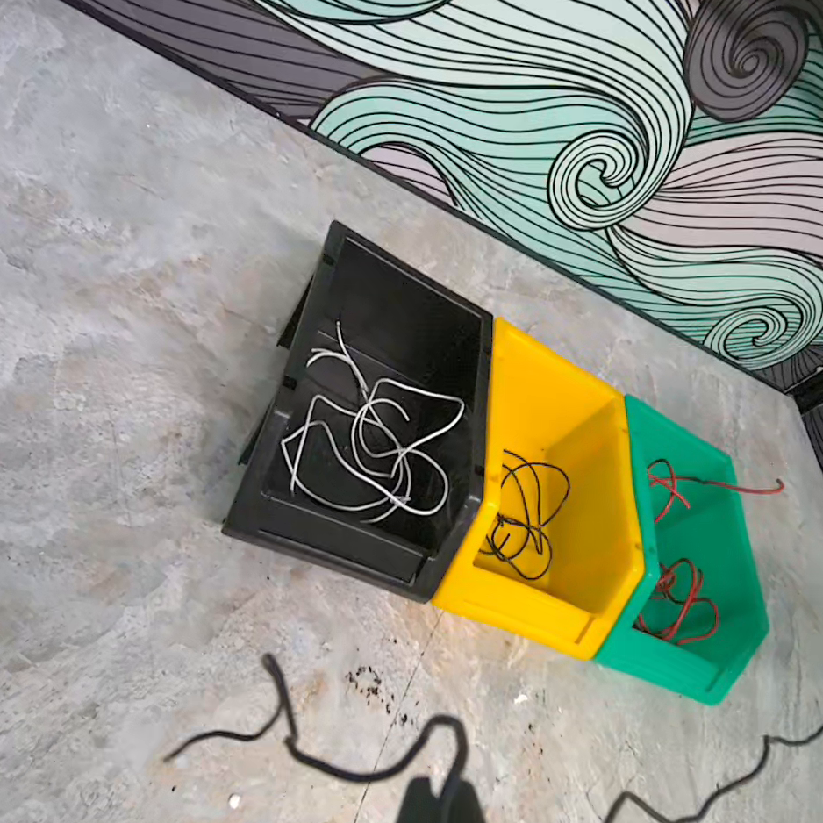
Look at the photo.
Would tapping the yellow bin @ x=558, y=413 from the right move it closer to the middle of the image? Yes
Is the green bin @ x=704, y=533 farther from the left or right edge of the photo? Left
